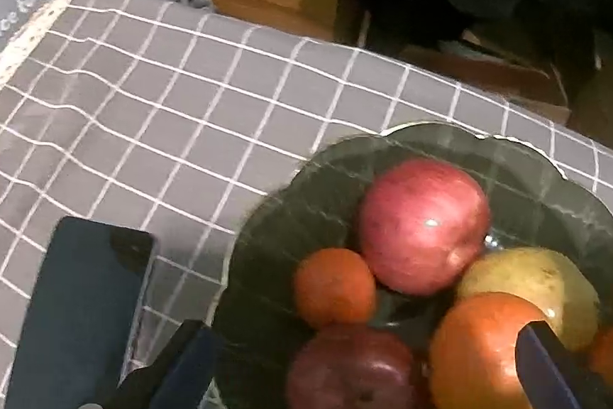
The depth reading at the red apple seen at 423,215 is 203 millimetres.
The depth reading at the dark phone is 202 millimetres.
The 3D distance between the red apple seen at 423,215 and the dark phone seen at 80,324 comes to 198 millimetres.
